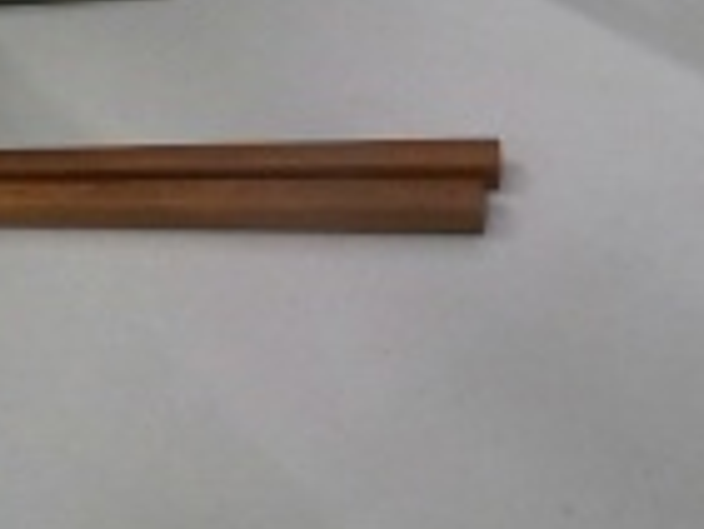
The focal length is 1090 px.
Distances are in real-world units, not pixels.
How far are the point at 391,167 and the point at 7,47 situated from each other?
0.10 metres

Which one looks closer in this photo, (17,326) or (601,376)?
(601,376)

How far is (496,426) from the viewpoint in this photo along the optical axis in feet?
0.49

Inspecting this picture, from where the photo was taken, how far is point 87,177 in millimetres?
190

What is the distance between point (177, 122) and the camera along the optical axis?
0.21 meters

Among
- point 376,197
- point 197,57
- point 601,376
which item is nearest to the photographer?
point 601,376

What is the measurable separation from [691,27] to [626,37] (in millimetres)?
12

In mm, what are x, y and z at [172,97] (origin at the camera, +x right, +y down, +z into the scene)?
(-35, -32, 211)

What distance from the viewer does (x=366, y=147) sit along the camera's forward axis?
18.2 cm

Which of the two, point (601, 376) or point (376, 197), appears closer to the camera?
point (601, 376)

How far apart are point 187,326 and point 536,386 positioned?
0.184 ft

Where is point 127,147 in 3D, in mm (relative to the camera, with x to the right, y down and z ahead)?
(-40, -21, 194)

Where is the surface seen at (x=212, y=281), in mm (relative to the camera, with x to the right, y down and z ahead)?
(-23, 3, 178)

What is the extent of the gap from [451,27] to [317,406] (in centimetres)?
8.9

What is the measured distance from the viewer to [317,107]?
7.94 inches

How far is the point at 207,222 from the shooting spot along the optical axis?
0.18 metres

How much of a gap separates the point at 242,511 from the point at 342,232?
52mm

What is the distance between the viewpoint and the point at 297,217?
0.585 feet

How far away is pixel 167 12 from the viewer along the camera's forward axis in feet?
0.75

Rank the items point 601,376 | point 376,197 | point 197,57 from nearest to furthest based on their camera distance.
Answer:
point 601,376 < point 376,197 < point 197,57

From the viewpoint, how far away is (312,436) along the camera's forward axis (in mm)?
155

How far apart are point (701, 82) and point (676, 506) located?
0.274 feet
